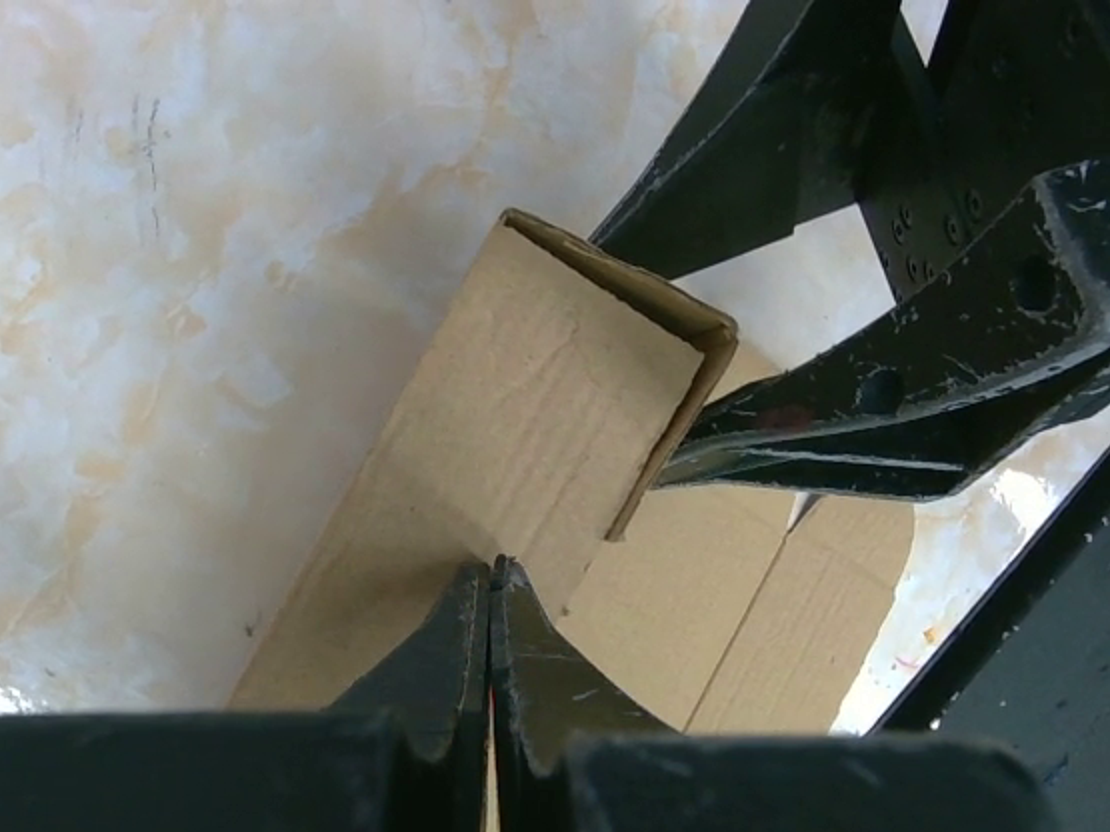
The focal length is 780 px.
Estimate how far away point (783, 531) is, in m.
0.275
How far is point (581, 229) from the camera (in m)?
0.246
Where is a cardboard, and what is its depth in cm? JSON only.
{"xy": [571, 365], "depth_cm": 15.2}
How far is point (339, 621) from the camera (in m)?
0.146
